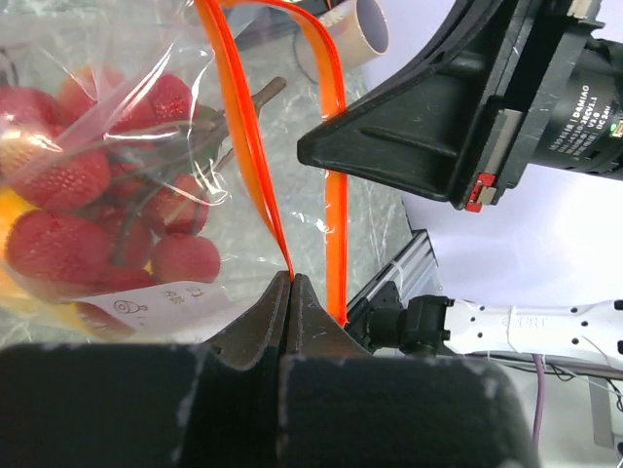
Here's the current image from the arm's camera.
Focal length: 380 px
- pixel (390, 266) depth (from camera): 28 inches
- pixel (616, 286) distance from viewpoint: 26 inches
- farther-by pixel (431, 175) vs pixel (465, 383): 6 inches
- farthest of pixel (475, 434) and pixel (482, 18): pixel (482, 18)
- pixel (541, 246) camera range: 28 inches
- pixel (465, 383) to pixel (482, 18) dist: 7 inches
